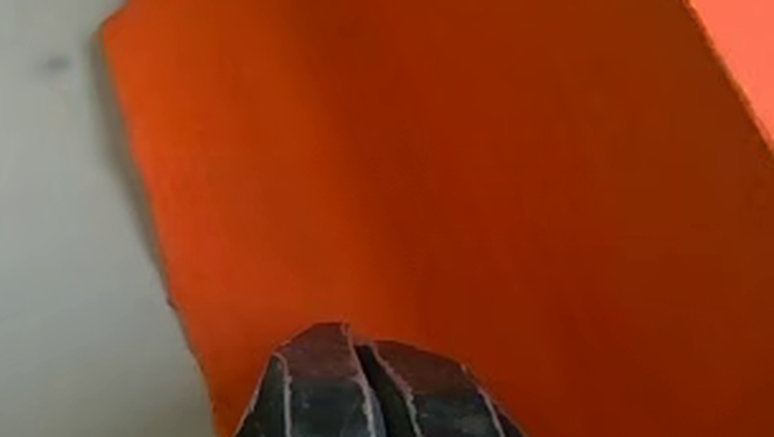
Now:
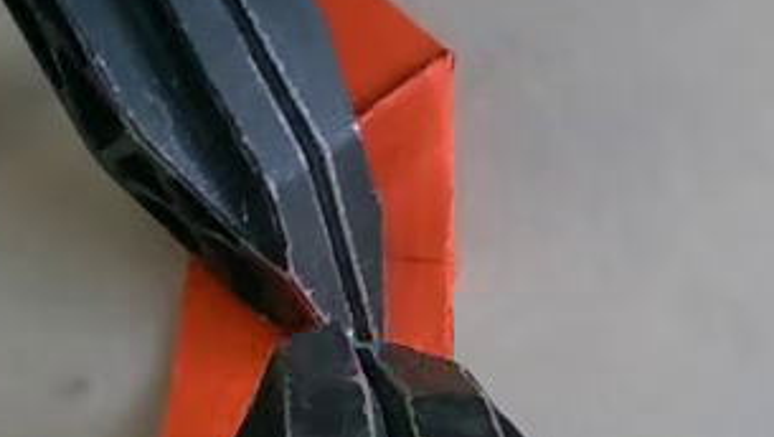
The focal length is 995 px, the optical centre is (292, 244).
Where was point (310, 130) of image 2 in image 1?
moved
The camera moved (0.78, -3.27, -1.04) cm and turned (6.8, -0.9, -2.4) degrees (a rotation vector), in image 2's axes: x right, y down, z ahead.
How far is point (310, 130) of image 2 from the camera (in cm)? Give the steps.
Same point in image 1: it moved, so can't triangulate
Depth by eye ≈ 12.2 cm
